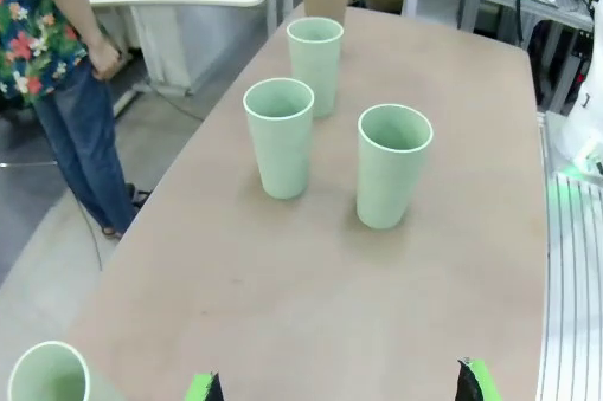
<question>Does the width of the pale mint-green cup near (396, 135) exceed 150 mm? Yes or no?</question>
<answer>No</answer>
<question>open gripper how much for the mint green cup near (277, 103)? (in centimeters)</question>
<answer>That'd be about 7.6 cm.</answer>
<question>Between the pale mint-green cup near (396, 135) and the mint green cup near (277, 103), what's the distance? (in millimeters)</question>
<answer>roughly 166 mm</answer>
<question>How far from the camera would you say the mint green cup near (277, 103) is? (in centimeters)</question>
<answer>Depth: 56.6 cm.</answer>
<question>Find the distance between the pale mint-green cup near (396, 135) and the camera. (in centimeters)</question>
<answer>The pale mint-green cup near (396, 135) sits about 53.8 cm away.</answer>
